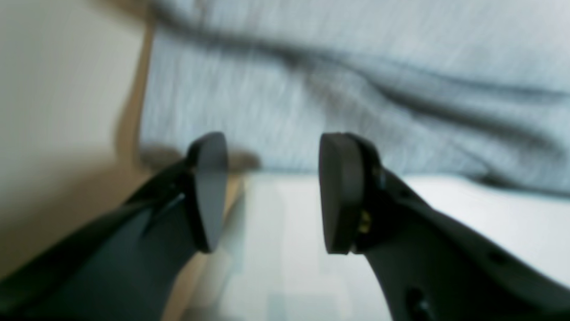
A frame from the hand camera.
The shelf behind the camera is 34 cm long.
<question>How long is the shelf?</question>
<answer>The shelf is 34 cm long.</answer>
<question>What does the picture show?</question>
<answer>A wrinkled, light grey-blue item with pale spots lies on a white surface, with two dark gripper fingers in front of it.</answer>
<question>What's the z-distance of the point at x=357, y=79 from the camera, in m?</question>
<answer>Approx. 0.183 metres.</answer>
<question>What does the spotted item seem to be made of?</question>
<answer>It seems to be made of fabric.</answer>
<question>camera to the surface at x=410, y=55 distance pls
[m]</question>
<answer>Approx. 0.190 metres.</answer>
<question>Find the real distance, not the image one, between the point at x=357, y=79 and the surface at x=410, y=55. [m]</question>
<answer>Approx. 0.041 metres.</answer>
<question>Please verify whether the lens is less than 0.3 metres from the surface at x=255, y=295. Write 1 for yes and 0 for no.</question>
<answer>1</answer>
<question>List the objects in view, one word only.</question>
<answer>cloth</answer>
